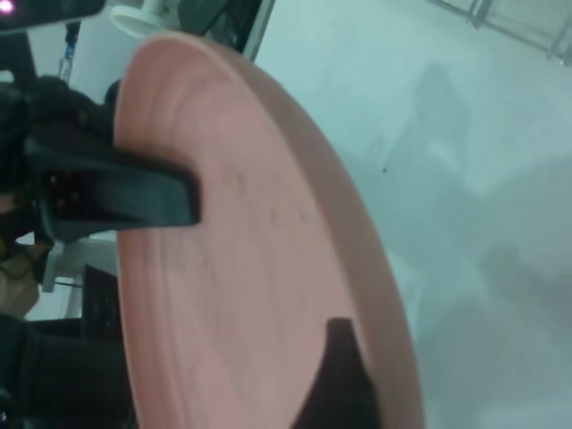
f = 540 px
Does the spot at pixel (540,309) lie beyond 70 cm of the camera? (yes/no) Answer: No
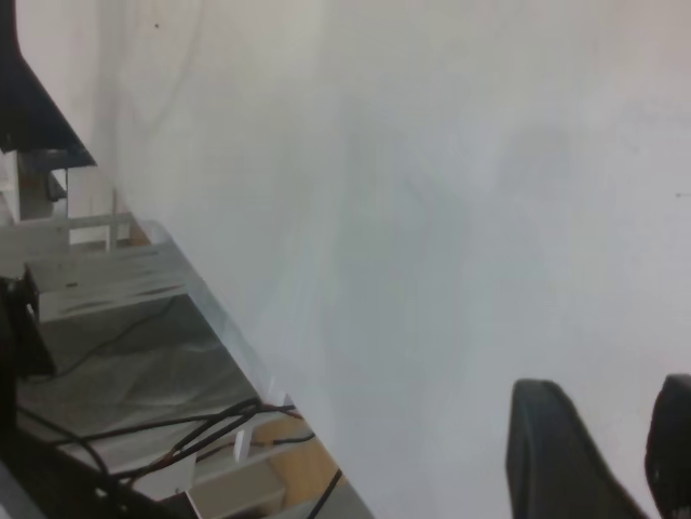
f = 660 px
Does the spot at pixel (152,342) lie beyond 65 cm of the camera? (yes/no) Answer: Yes
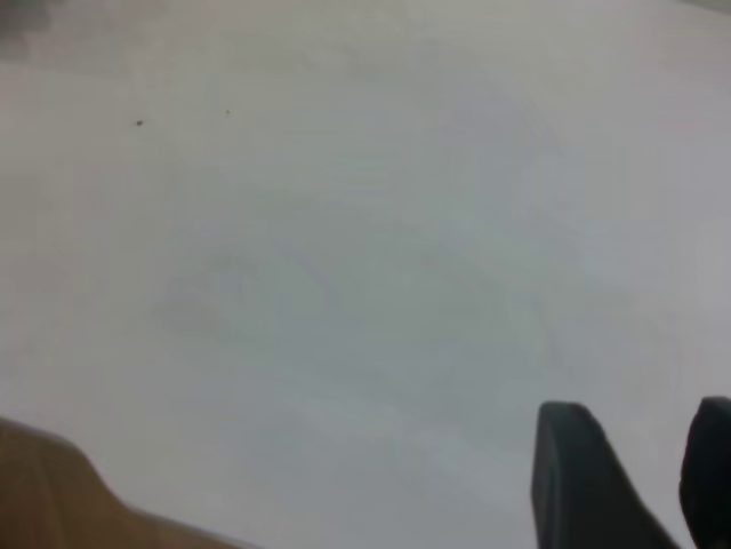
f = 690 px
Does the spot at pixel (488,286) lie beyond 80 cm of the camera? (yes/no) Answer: No
